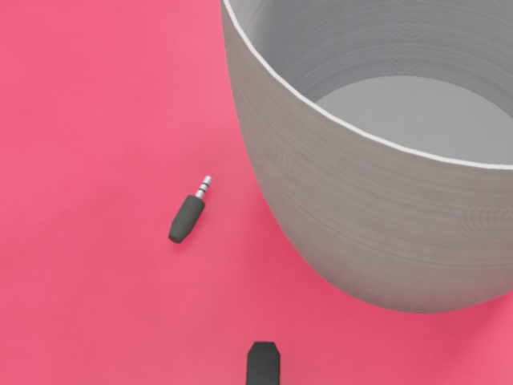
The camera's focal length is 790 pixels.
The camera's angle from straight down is 32°.
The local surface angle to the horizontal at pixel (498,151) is 0°.
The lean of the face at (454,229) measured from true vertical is 2°.
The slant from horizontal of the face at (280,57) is 79°.
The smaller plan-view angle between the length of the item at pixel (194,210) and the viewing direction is 25°.
